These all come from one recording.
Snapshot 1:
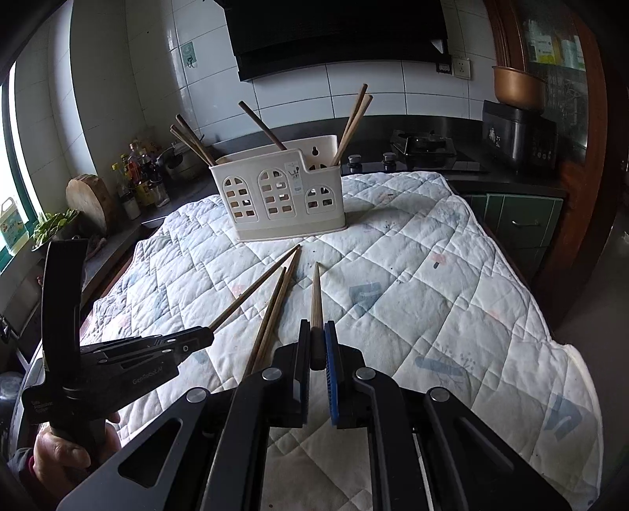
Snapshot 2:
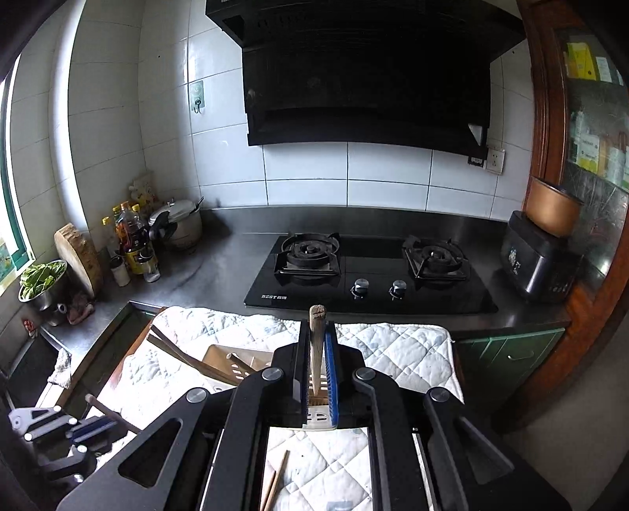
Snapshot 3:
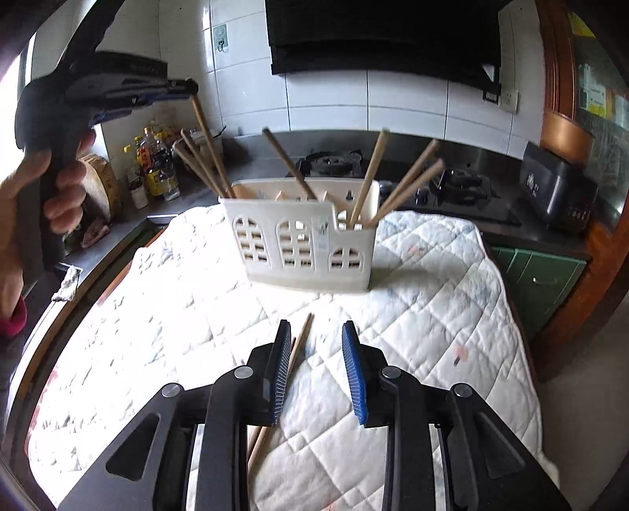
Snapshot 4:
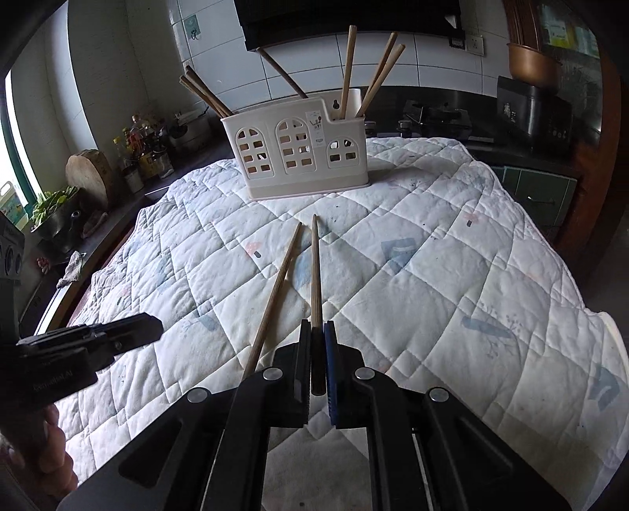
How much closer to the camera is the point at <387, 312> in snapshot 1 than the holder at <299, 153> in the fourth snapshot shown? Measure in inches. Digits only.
2.2
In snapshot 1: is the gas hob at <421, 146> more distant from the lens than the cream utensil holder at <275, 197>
Yep
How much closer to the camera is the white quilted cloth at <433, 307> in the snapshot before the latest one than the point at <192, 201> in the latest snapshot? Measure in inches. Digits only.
4.8
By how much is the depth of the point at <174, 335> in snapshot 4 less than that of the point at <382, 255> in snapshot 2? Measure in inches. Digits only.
24.5
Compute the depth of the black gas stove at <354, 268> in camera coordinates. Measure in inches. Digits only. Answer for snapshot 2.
30.4
